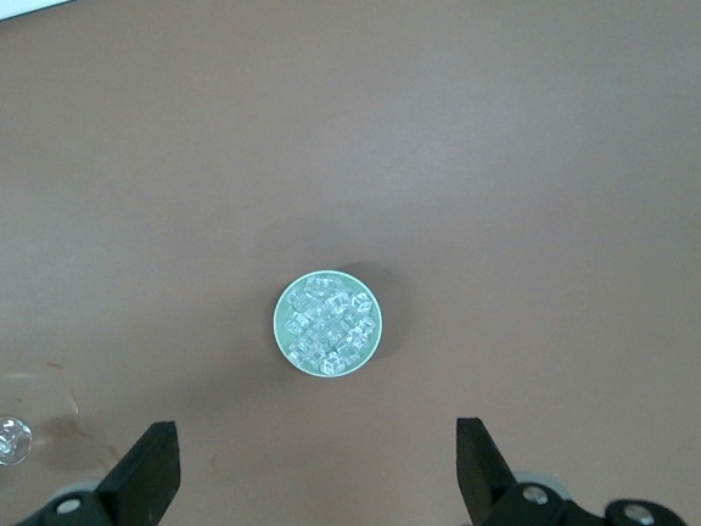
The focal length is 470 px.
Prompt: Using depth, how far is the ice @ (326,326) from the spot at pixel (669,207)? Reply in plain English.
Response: About 18.5 in, straight-line.

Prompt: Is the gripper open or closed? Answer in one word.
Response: Open

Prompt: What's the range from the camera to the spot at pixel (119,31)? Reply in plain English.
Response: The spot at pixel (119,31) sits about 23.6 in away.

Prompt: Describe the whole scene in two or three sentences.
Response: A small, round, pale green bowl filled with clear cubes sits near the middle of a plain greyish-brown surface. Two black gripper fingers reach in from the bottom of the view, one on each side. Part of a clear, round, shiny object shows at the left edge, and a light-coloured corner is visible at the top left.

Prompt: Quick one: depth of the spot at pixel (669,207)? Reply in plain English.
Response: 23.9 in or so.

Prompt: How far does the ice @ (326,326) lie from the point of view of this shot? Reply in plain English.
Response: That's 23.7 in.

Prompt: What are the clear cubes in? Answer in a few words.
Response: A pale green bowl

